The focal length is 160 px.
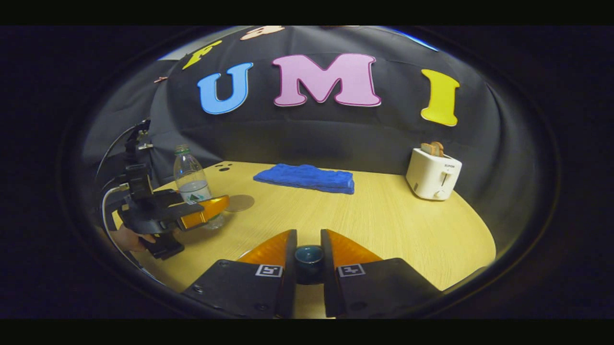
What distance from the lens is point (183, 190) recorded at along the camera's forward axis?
0.686 feet

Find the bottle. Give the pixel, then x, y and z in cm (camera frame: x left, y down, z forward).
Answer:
[191, 182], at (20.8, 1.2, 21.4)

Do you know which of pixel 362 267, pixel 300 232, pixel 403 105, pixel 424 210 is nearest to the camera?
pixel 362 267

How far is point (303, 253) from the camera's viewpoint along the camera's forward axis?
10.5 centimetres

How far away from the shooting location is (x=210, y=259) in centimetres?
20.0

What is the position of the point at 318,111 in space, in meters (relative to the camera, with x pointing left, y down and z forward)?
(-0.038, -0.264, 0.504)

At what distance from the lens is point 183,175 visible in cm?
20.1

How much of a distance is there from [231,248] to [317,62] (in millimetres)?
680

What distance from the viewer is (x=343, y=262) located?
0.264 feet

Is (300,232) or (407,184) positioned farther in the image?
(407,184)

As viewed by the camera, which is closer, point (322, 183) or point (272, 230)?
point (272, 230)

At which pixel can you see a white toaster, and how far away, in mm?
(433, 178), 342 mm

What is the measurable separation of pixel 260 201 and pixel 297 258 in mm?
335

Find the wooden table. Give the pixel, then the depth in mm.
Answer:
(393,225), 297 mm

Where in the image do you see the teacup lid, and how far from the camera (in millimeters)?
[308, 254], 105 millimeters

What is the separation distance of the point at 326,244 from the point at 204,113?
816mm

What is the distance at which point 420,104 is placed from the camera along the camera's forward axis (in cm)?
39.0

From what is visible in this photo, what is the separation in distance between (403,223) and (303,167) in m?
0.416

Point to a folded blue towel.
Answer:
[304,177]

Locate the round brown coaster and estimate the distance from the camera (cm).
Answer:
(239, 203), 39.6 cm

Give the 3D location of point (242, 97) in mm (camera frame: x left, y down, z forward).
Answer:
(271, -369, 512)

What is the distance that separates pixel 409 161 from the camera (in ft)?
1.706

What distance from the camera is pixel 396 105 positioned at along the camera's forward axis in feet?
1.388
